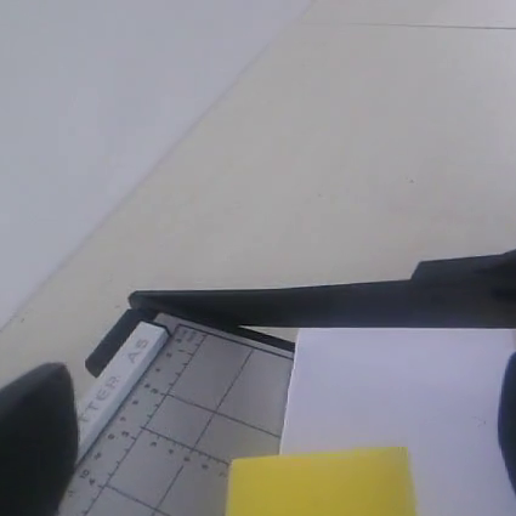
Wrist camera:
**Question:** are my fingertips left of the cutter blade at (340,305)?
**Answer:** Yes

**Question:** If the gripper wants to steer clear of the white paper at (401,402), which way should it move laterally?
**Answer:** Left

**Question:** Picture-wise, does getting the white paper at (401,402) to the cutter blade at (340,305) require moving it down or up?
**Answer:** Up

